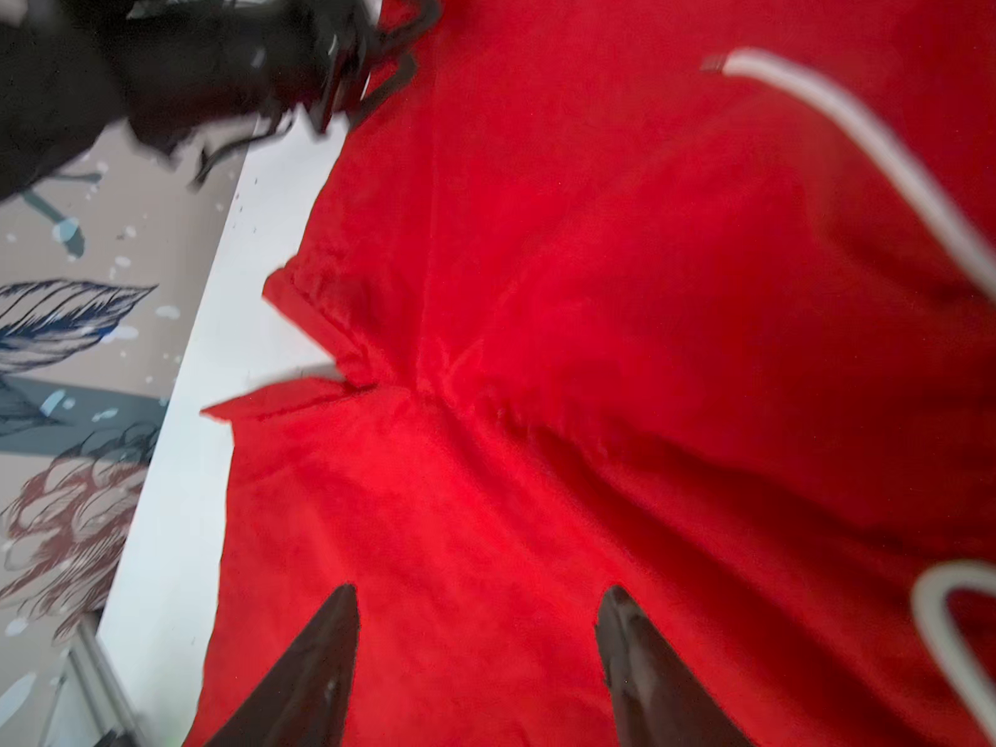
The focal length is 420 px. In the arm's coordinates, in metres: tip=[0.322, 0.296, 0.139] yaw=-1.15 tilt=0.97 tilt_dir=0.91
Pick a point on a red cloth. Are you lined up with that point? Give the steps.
Red cloth: pixel (688, 384)
Spot straight below the gripper: (616, 569)
Offset right in the picture ≈ 0.037 m
Offset up in the picture ≈ 0.071 m
Picture right, in the arm's axes = (cos(yaw), sin(yaw)) = (cos(-1.15), sin(-1.15)) = (0.408, -0.913)
Picture up, in the arm's axes = (-sin(yaw), cos(yaw)) = (0.913, 0.408)
Move = offset right * picture right + offset up * picture up = 0.037 * (0.408, -0.913) + 0.071 * (0.913, 0.408) = (0.080, -0.005) m
New position = tip + move = (0.322, 0.296) + (0.080, -0.005) = (0.402, 0.291) m
Distance to move = sqrt(0.080^2 + (-0.005)^2) = 0.080 m
Lined up (within 0.02 m)? 0.080 >= 0.02, so no
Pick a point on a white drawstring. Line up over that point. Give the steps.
White drawstring: pixel (955, 241)
Spot straight below the gripper: (616, 569)
Offset right in the picture ≈ 0.132 m
Offset up in the picture ≈ 0.105 m
Picture right, in the arm's axes = (cos(yaw), sin(yaw)) = (cos(-1.15), sin(-1.15)) = (0.408, -0.913)
Picture up, in the arm's axes = (-sin(yaw), cos(yaw)) = (0.913, 0.408)
Move = offset right * picture right + offset up * picture up = 0.132 * (0.408, -0.913) + 0.105 * (0.913, 0.408) = (0.150, -0.078) m
New position = tip + move = (0.322, 0.296) + (0.150, -0.078) = (0.472, 0.218) m
Distance to move = sqrt(0.150^2 + (-0.078)^2) = 0.169 m
Lined up to begin with (within 0.02 m)? 0.169 >= 0.02, so no
